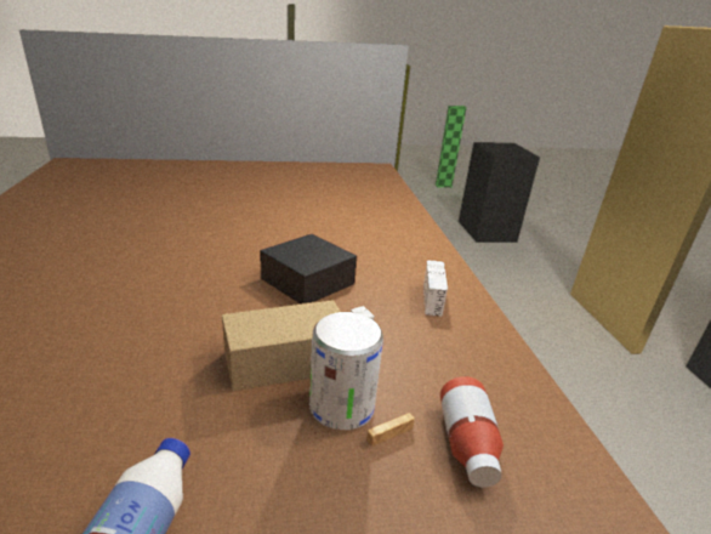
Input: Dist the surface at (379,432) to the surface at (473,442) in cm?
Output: roughly 9.5 cm
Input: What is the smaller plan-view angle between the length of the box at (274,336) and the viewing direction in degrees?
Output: roughly 67°
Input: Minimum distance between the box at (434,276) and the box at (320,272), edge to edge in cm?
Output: roughly 11.4 cm
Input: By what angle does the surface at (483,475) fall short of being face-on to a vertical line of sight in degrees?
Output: roughly 90°
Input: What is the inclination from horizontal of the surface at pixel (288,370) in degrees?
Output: roughly 90°
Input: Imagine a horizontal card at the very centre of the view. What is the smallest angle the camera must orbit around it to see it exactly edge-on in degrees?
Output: roughly 27°
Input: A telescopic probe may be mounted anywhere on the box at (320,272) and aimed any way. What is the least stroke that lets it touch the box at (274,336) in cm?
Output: roughly 8.5 cm
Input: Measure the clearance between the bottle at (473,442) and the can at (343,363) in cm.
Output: roughly 7.3 cm
